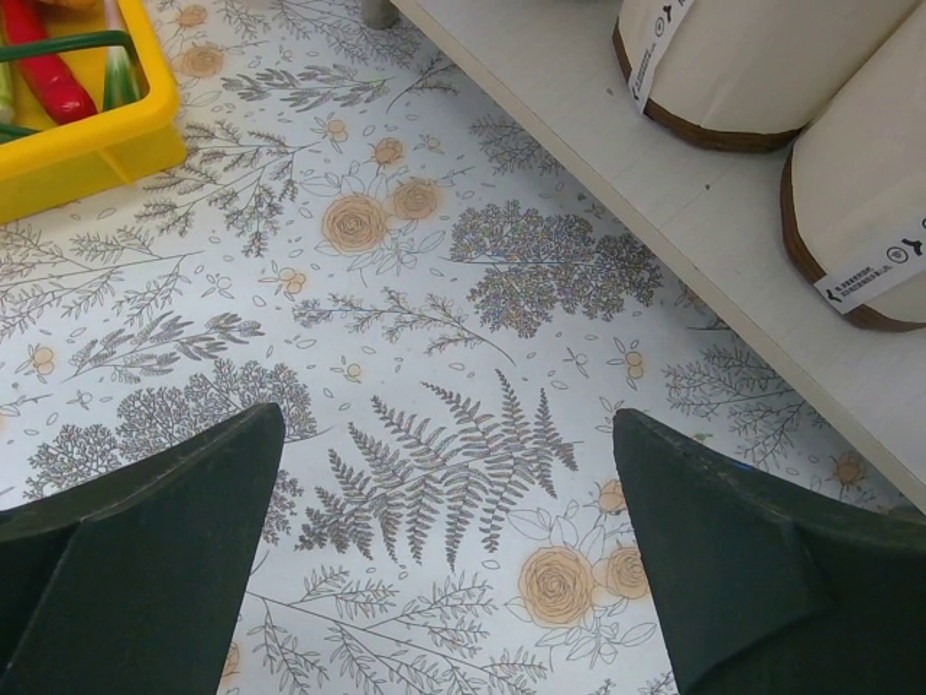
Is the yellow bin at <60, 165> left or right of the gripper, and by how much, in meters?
Estimate: 0.214 meters left.
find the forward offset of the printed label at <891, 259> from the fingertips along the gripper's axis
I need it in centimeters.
Something like 9.7 centimeters.
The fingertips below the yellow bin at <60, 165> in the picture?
Yes.
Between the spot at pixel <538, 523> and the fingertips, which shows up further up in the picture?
The fingertips are further up in the picture.
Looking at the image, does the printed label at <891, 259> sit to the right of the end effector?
yes
